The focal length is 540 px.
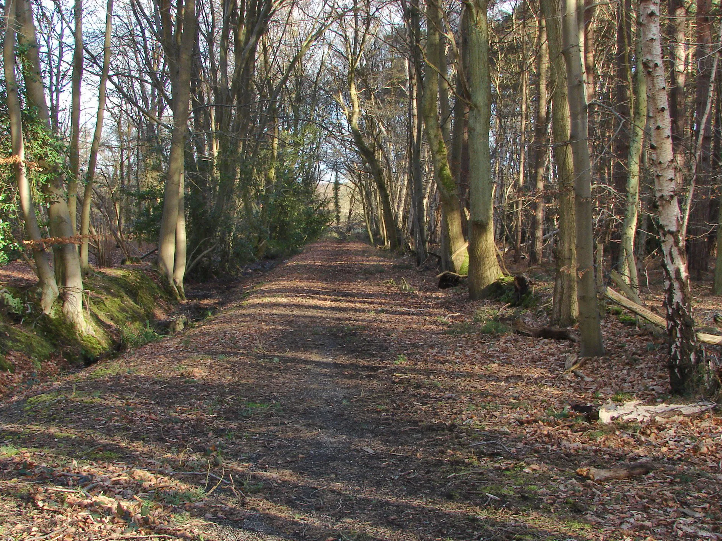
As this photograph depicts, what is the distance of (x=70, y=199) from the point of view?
12.7 m

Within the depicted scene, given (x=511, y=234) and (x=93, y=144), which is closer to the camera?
(x=93, y=144)

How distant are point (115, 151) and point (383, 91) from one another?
50.8 ft

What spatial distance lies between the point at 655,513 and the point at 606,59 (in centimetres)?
1786

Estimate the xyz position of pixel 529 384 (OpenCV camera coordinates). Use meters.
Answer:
(2.20, 1.48, 7.05)

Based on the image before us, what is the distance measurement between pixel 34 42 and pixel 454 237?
11484 millimetres

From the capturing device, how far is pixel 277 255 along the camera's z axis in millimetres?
33342

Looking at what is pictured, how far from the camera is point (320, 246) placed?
46.4 m

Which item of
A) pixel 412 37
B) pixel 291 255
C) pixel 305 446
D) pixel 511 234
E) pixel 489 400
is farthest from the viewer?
pixel 291 255

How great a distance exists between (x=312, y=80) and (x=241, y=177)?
14796mm

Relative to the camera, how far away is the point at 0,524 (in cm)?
359

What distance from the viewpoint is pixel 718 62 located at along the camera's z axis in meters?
13.6

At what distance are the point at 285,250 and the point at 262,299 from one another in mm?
19669

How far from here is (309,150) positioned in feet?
111

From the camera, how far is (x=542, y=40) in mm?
15925

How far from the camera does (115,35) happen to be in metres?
16.8

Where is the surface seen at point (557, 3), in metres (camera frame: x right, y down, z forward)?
(3.17, -4.32, 8.79)

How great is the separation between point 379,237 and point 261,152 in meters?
20.3

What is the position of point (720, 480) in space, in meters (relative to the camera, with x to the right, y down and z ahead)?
(2.82, 1.65, 4.25)

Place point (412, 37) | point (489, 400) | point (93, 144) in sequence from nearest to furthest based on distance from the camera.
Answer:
point (489, 400) < point (93, 144) < point (412, 37)

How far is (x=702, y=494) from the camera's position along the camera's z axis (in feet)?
13.4

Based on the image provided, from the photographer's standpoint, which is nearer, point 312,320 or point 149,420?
point 149,420

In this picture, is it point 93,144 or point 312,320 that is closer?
point 312,320
